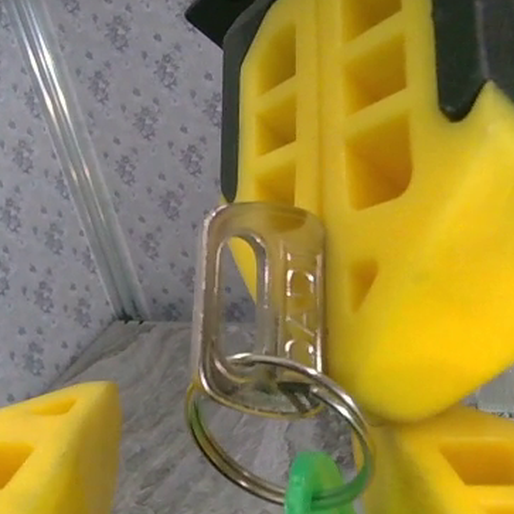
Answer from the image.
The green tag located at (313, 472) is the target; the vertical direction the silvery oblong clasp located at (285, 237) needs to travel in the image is down.
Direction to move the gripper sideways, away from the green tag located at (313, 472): left.
